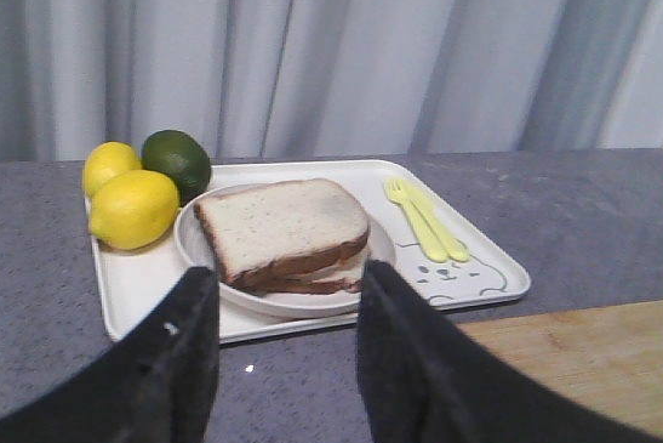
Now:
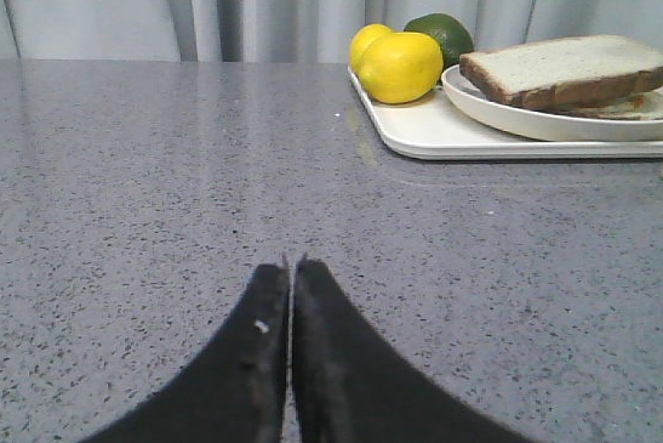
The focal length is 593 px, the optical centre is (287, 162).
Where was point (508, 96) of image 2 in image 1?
[230, 278]
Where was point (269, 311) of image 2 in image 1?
on the gripper
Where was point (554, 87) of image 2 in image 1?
[272, 263]
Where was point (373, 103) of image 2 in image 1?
[106, 249]
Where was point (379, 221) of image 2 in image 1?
out of view
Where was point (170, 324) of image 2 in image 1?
out of view
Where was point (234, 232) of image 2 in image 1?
out of view
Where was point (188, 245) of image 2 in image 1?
out of view
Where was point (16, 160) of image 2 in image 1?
out of view
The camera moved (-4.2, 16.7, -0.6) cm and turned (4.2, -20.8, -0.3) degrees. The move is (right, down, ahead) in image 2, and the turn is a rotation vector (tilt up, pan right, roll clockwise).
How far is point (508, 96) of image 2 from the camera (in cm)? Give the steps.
In image 1: (230, 278)
Lens distortion: small
Corrected for the turn = (230, 278) rotated by (-4.2, 20.8, 0.3) degrees = (450, 329)
Disparity in y = 329 - 96 = 233 px
Pixels from centre = 329 - 162 = 167 px
Depth = (focal length * move down - pixels from centre * move ahead) / disparity = (593 * 16.7 - 167 * (-0.6)) / 233 = (9903.1 - (-100.2)) / 233 = 10003.3 / 233 = 42.9 cm
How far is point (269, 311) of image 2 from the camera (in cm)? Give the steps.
In image 1: it moves with the camera, so can't triangulate
Depth by eye ≈ 9.9 cm
